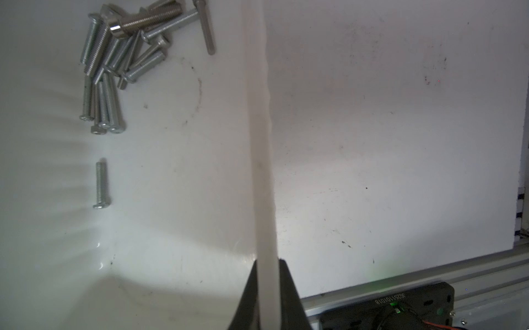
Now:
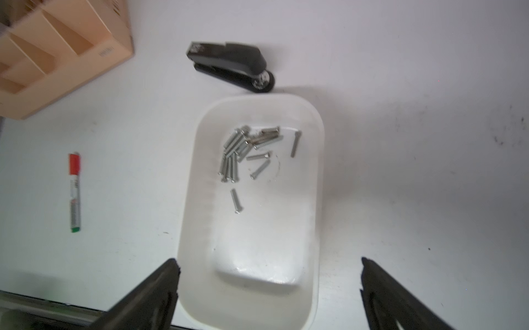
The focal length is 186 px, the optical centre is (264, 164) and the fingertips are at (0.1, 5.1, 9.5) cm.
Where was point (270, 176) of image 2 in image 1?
[187, 112]
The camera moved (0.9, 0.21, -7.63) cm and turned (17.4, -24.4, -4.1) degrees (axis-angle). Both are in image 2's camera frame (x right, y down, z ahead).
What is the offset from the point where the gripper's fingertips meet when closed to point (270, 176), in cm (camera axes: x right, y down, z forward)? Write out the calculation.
Same point in image 1: (187, 112)
Lens distortion: small
Without the rotation = (187, 112) rotated by (-17.4, 24.4, 4.1) degrees = (273, 170)
Shift in y = 170 − 176 = -6 px, too small to triangulate
Estimated depth ≈ 26.7 cm
Right of the camera = (x − centre x) × depth ÷ focal length = (270 − 264) × 26.7 ÷ 186 = 0.9 cm
Down from the camera = (y − centre y) × depth ÷ focal length = (176 − 164) × 26.7 ÷ 186 = 1.7 cm
From the fingertips = (right, down, depth) − fingertips = (0.9, 1.7, 26.7) − (0.1, 5.1, 9.5) = (0.8, -3.4, 17.2) cm
Between the fingers? no
